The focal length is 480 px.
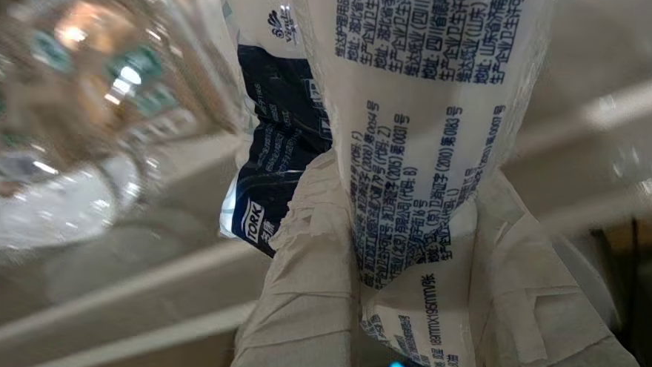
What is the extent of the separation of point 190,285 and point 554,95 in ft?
1.126

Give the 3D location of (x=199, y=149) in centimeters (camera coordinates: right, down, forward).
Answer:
(-13.0, -3.5, 51.4)

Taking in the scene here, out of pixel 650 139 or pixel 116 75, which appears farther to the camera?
pixel 116 75

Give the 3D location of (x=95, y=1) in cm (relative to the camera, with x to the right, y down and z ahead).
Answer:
(-18.4, -14.6, 39.9)

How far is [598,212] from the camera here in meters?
0.235

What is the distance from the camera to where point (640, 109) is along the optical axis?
0.878 ft

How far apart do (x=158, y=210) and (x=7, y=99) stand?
0.586ft

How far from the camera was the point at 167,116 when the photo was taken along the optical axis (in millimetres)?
458

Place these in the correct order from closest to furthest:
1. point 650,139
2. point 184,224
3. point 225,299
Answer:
1. point 650,139
2. point 225,299
3. point 184,224

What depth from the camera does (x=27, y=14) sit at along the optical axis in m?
0.414

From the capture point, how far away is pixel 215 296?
0.404 meters

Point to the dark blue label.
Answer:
(274, 143)

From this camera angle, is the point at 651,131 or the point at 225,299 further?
the point at 225,299

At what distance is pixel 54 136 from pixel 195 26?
205 millimetres

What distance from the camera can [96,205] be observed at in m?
0.567

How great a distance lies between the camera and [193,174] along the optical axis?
0.534 metres

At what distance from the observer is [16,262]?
73.6cm

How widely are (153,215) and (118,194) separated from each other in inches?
1.73
